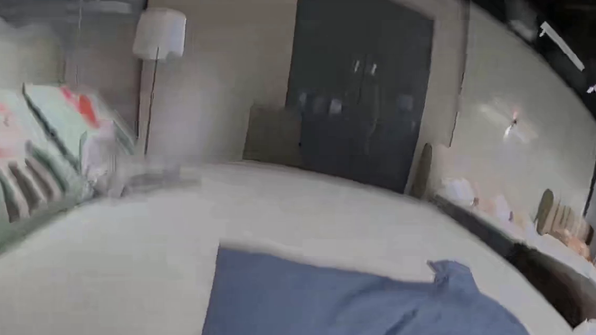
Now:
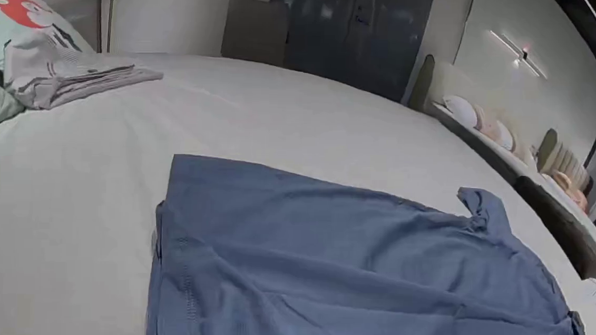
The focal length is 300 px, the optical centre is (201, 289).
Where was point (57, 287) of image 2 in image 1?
[156, 307]
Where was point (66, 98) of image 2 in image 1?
[131, 192]
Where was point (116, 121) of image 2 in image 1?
[174, 216]
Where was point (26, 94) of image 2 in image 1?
[100, 182]
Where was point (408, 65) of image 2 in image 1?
[409, 153]
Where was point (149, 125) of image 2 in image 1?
[198, 220]
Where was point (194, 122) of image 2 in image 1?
[229, 220]
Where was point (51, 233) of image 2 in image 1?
[146, 280]
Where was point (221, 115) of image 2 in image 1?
[247, 215]
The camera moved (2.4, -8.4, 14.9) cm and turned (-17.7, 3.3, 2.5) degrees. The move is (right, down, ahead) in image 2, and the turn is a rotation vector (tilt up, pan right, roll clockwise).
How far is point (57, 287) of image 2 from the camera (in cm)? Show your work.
Match in image 1: (156, 307)
Lens distortion: too large to triangulate
Depth by eye ≈ 19.6 cm
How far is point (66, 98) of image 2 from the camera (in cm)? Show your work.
Match in image 1: (131, 192)
Lens distortion: too large to triangulate
Depth by eye ≈ 44.7 cm
